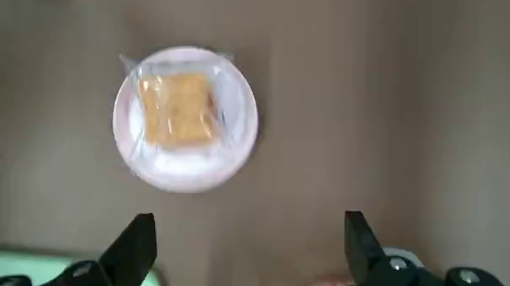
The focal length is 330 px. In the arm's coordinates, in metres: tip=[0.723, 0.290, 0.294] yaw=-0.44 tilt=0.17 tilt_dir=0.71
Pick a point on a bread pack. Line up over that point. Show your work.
Bread pack: pixel (175, 109)
Going straight down, the gripper lands at: (250, 149)
Gap right in the image ≈ -0.080 m
Gap up in the image ≈ 0.053 m
Image right, in the arm's axes = (cos(yaw), sin(yaw)) = (cos(-0.44), sin(-0.44)) = (0.905, -0.426)
Image up, in the arm's axes = (-sin(yaw), cos(yaw)) = (0.426, 0.905)
Move = gap right · image right + gap up · image up = -0.080 · (0.905, -0.426) + 0.053 · (0.426, 0.905) = (-0.050, 0.082) m
Target = tip + move = (0.723, 0.290) + (-0.050, 0.082) = (0.673, 0.372) m
Length of the move = √((-0.050)² + 0.082²) = 0.096 m
Lined up already (within 0.02 m)? 0.096 ≥ 0.02, so no
